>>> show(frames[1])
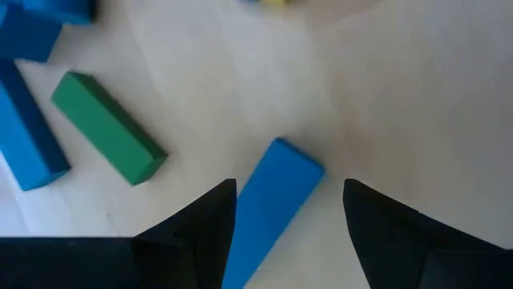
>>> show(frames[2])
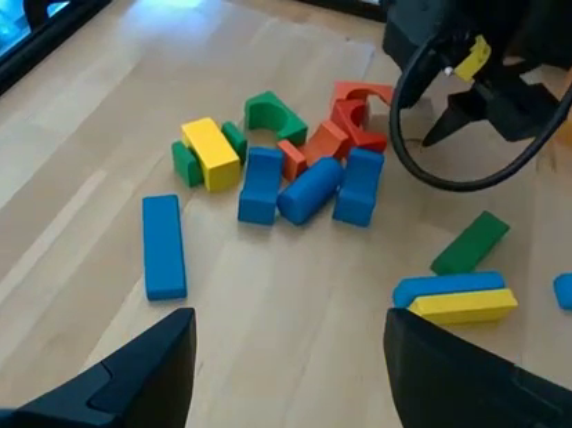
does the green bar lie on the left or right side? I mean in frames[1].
left
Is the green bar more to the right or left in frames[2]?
right
